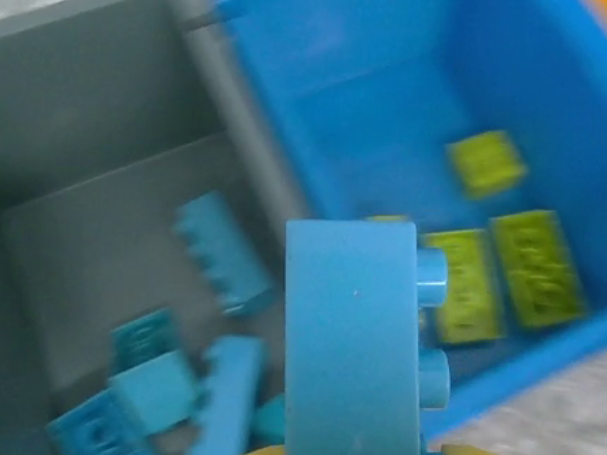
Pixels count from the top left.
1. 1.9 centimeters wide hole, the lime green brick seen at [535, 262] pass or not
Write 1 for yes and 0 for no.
0
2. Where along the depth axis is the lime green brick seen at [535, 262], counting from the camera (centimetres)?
The depth is 30.9 centimeters.
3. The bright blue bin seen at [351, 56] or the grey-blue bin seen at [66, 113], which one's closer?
Should be the grey-blue bin.
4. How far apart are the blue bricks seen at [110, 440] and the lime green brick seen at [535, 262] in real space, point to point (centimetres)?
Close to 23.6 centimeters.
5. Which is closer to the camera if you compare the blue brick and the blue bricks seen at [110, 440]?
It looks like the blue brick is nearer.
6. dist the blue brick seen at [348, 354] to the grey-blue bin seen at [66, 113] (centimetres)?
About 26.4 centimeters, straight-line.
